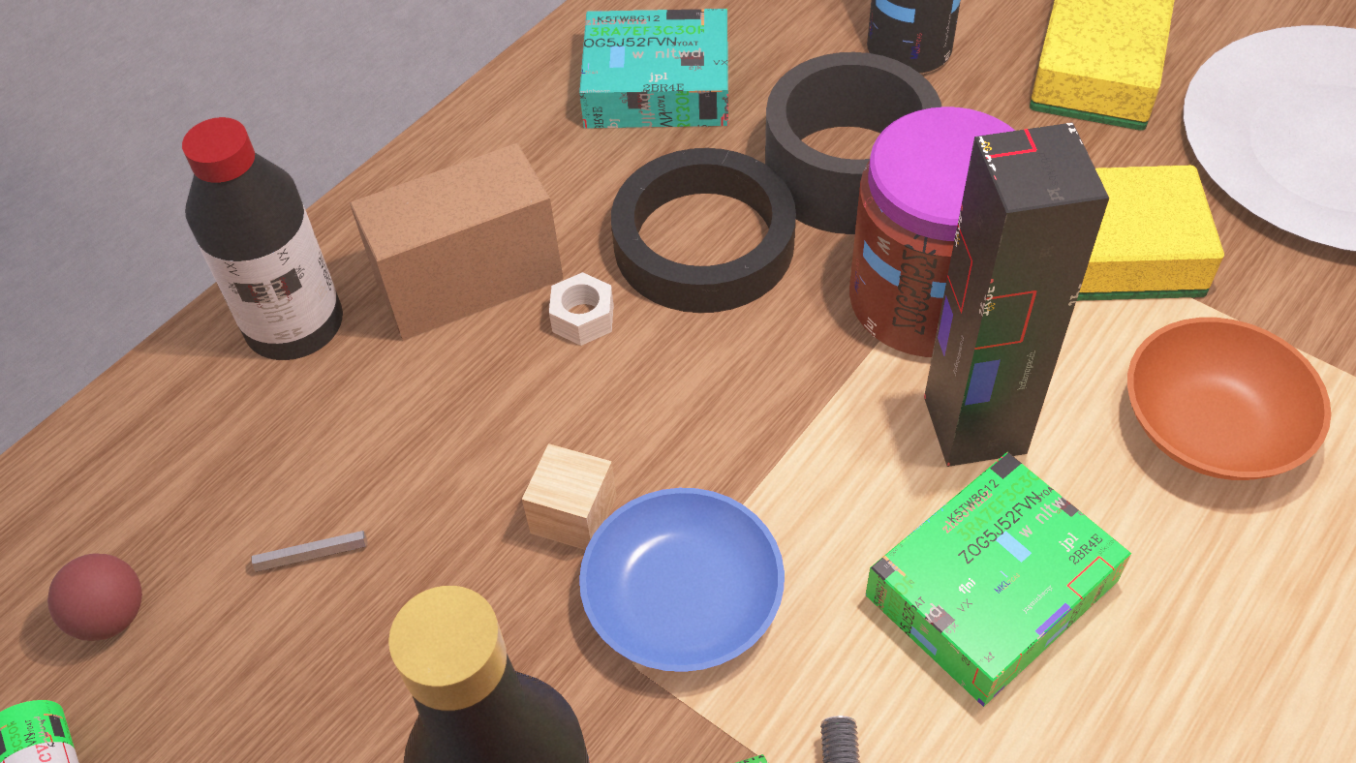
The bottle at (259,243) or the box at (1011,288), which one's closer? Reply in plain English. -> The box is the nearer one.
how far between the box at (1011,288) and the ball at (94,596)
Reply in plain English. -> About 0.423 meters.
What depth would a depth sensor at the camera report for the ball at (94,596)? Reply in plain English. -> About 0.599 meters from the camera.
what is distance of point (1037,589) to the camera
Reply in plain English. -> 0.591 meters, roughly.
